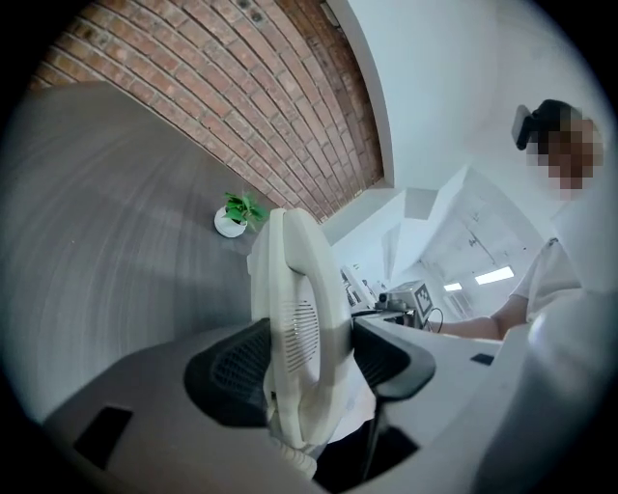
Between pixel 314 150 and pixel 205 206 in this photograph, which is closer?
pixel 205 206

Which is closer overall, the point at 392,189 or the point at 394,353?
the point at 394,353

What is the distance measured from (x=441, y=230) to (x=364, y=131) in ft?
12.086

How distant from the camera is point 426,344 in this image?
46mm

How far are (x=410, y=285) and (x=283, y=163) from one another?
654mm

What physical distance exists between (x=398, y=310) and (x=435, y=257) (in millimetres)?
5367

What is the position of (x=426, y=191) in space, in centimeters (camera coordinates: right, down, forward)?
(76.1, -36.2, 76.6)

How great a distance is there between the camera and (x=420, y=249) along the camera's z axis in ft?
10.158

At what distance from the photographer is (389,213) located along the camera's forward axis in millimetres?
977

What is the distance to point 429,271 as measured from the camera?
463.0 centimetres

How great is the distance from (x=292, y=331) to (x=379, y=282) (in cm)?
406.6

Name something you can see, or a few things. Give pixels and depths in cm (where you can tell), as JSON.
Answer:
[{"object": "brick wall", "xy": [222, 96]}, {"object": "handset", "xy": [331, 318], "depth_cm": 8.1}]

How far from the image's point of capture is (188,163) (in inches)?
10.94

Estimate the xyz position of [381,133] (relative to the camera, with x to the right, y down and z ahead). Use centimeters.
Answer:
(35.9, -56.4, 57.0)

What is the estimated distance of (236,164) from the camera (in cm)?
50.7

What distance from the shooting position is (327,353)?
7.6cm

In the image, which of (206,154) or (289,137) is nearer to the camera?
(206,154)

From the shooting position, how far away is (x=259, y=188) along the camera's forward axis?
63.7 cm
